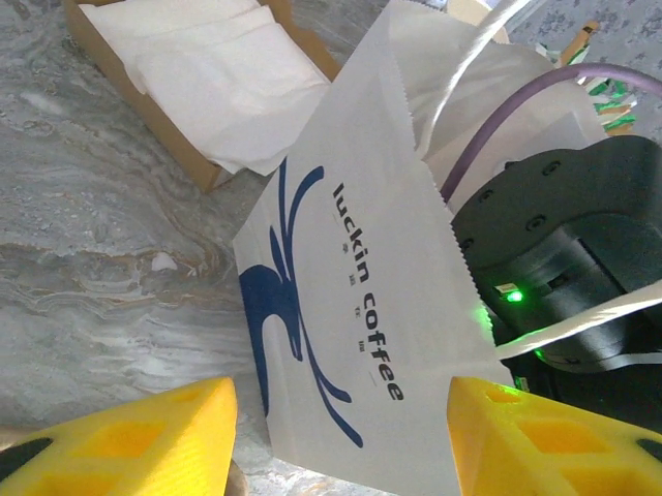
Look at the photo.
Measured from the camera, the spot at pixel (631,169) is 11.2 cm away.
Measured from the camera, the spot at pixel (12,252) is 31.9 cm away.
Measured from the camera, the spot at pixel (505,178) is 15.3 cm away.
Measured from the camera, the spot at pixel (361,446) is 21.4 cm away.
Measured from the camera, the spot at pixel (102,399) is 31.7 cm away.
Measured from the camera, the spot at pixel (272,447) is 35.9 cm away.
